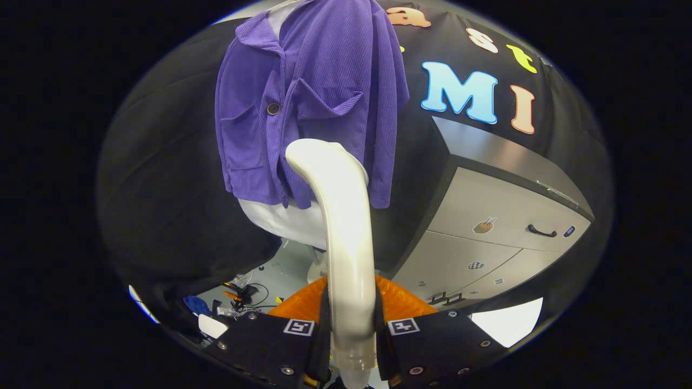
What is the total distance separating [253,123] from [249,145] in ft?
0.164

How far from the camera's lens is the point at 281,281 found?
111.5 cm

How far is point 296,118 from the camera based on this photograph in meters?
0.211

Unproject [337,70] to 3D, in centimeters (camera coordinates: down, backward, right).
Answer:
(-19.8, -17.0, -1.9)

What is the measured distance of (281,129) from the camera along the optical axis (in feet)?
0.708

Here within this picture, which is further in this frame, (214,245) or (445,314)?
(214,245)

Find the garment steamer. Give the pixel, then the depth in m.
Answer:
[338, 216], 0.113 m

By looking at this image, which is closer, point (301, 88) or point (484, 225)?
point (301, 88)

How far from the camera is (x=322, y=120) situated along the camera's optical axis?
0.686ft

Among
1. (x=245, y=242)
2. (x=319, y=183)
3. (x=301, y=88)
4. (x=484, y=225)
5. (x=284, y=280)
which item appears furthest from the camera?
(x=284, y=280)

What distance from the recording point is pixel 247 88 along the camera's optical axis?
0.675 ft

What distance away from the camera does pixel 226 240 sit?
2.759 feet

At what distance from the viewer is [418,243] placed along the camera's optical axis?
0.995 feet

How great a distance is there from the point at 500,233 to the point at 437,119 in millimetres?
325

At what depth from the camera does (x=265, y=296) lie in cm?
100.8

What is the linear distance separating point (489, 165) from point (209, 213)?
1086 millimetres

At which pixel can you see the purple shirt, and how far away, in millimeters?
(319, 98), 179 millimeters

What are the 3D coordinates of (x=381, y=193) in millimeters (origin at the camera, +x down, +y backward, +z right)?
(-15, -285, 50)

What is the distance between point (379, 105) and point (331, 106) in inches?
2.54

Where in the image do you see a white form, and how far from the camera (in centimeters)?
[286, 221], 35.7 centimeters
